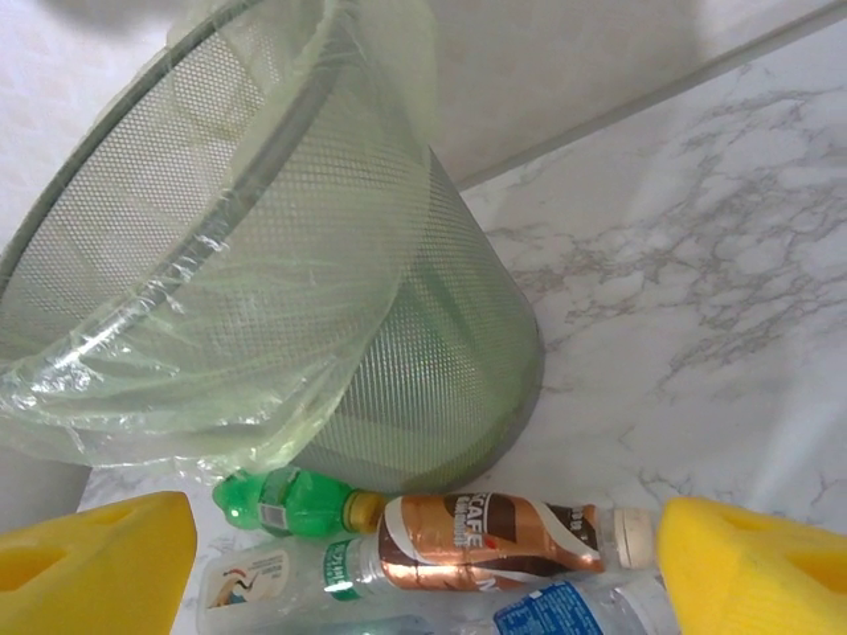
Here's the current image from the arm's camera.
Which direction, left or right, aligns the end effector with the green bottle seen at [285, 503]? Format: JSON
Answer:
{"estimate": "left"}
Which way is the brown bottle seen at [483, 529], left or right of the gripper jaws? Format: JSON
Answer:
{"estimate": "right"}
Estimate the distance from the camera to the green bottle seen at [285, 503]. Answer in millimeters. Format: JSON
Answer:
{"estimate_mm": 400}
right shift needed to reach the loose pale-green liner seen at [265, 318]? Format: JSON
Answer:
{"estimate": false}
Say whether I should move up or down, in my camera's view, to point at the brown bottle seen at [483, 529]. Format: JSON
Answer:
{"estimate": "down"}
